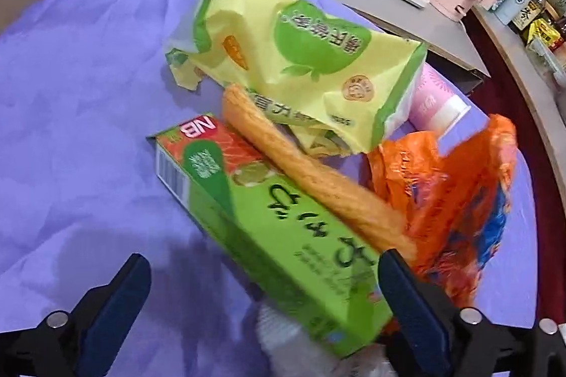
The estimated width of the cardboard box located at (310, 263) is 1.8 inches.
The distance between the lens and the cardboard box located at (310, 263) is 4.9 inches.
